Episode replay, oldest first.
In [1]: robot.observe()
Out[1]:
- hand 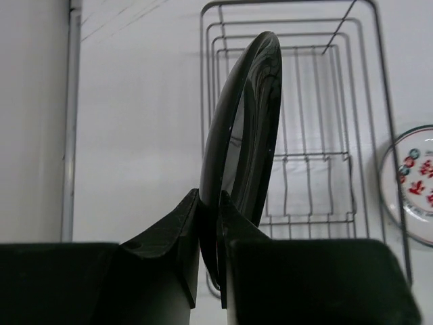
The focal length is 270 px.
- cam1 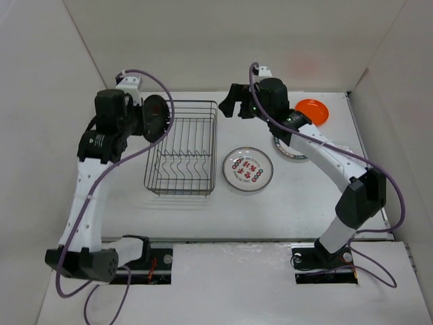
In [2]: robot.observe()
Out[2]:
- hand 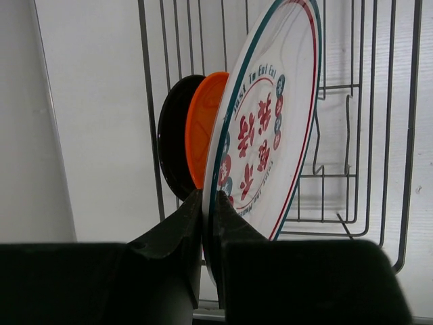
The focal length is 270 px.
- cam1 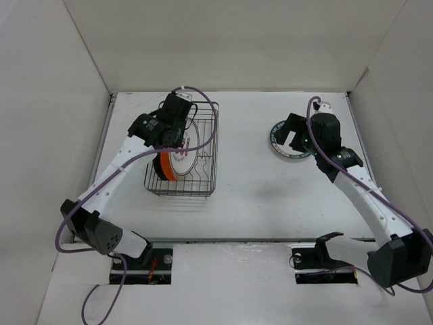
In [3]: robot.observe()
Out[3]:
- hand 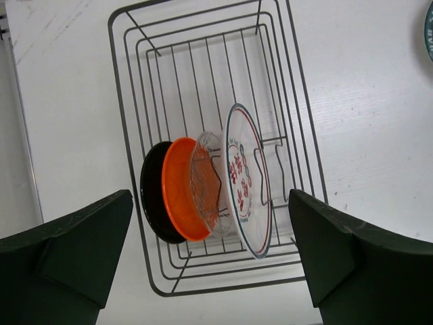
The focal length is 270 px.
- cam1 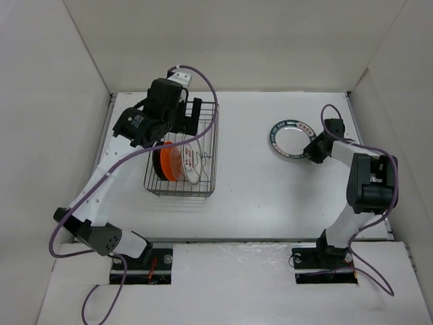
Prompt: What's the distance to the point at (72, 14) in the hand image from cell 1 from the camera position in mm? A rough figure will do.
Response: 520

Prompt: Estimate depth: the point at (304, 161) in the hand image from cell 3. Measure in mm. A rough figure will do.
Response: 443

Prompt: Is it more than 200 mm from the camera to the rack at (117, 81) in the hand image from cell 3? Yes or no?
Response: yes

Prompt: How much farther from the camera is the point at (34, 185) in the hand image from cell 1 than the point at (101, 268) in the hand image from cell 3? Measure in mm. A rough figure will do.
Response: 315

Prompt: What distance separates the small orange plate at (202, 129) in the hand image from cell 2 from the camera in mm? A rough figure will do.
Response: 262

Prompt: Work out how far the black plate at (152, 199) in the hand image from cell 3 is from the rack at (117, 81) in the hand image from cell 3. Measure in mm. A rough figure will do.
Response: 182

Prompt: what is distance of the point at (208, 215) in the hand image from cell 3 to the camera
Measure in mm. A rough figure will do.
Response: 353

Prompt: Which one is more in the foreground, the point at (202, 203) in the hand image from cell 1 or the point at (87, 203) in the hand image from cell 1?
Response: point at (202, 203) in the hand image from cell 1

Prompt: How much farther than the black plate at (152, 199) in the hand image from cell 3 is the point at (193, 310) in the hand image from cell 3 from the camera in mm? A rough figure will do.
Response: 124

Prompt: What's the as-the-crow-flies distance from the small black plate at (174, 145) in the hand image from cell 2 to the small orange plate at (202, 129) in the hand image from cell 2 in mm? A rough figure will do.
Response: 31

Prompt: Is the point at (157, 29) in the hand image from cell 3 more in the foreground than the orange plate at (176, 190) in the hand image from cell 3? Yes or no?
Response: no

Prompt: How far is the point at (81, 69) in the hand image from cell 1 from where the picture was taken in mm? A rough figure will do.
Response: 486

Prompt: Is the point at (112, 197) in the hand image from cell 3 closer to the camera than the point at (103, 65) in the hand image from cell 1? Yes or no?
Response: yes

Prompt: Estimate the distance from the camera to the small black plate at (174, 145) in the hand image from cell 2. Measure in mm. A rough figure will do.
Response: 260

